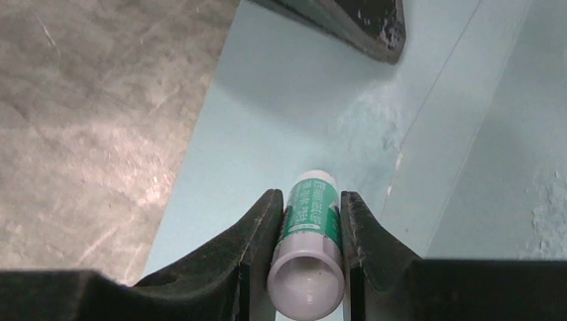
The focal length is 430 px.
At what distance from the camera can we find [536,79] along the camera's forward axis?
0.164 metres

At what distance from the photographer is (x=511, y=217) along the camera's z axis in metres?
0.163

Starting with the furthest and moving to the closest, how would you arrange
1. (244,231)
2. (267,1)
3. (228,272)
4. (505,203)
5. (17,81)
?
1. (17,81)
2. (505,203)
3. (267,1)
4. (244,231)
5. (228,272)

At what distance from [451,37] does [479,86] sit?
0.077 ft

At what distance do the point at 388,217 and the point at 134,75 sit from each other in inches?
4.73

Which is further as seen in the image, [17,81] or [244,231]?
[17,81]

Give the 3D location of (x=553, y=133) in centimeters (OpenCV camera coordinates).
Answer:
(10.5, -1.0, 15.6)

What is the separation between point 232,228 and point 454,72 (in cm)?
11.6

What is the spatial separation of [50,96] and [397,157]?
14.5 centimetres

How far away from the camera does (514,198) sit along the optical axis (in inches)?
6.42

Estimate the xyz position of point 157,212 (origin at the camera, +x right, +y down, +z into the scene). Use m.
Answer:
(-0.053, 0.022, 0.189)

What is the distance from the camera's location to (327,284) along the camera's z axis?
109 mm

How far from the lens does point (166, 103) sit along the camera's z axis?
0.182 meters

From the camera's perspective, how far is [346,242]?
10.3 centimetres

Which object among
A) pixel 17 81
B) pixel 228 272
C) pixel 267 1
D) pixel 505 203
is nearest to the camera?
pixel 228 272

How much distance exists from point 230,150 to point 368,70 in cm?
6.6

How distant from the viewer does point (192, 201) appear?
18.6 cm

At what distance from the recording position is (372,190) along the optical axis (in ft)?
0.587

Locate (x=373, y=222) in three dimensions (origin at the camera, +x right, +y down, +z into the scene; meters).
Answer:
(0.023, 0.016, 0.108)

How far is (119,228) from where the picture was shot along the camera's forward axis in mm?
191

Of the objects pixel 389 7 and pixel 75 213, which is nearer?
pixel 389 7

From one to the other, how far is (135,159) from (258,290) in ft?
0.356

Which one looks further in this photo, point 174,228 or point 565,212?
point 174,228
